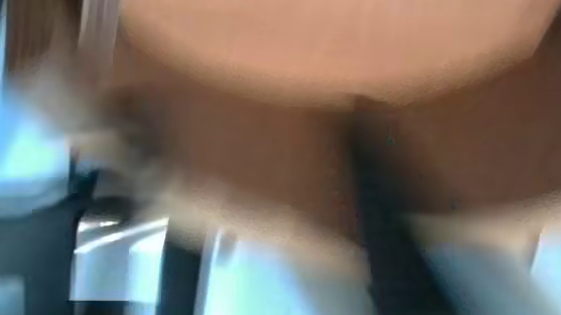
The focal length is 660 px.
The image puts the spot at pixel column 452, row 93 at a depth of 14.4 in.
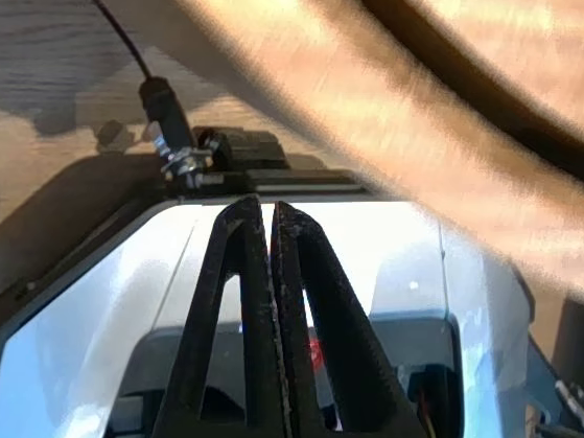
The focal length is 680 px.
The image puts the spot at pixel column 434, row 13 at a depth of 4.0 in.
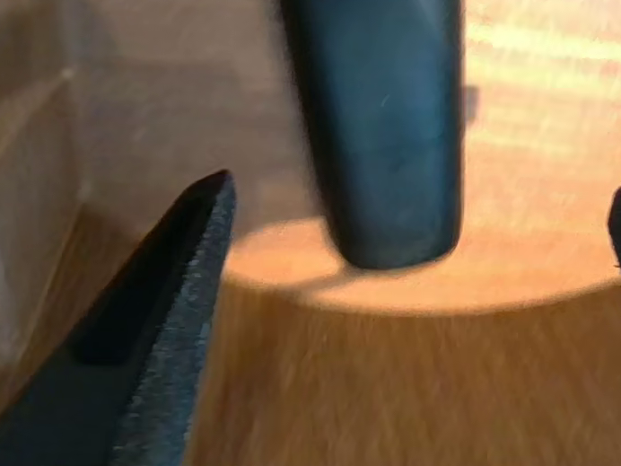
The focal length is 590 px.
The image puts the spot at pixel column 419, row 405 at a depth of 8.0 in.
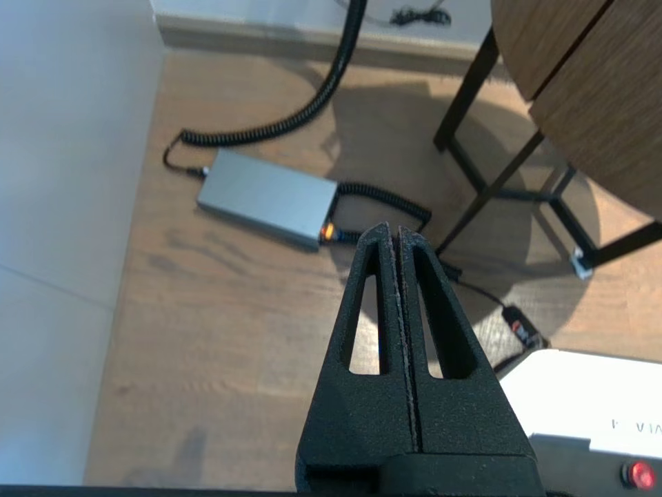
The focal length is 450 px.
The image puts the spot at pixel column 114, row 413 at a depth of 28.3 in.
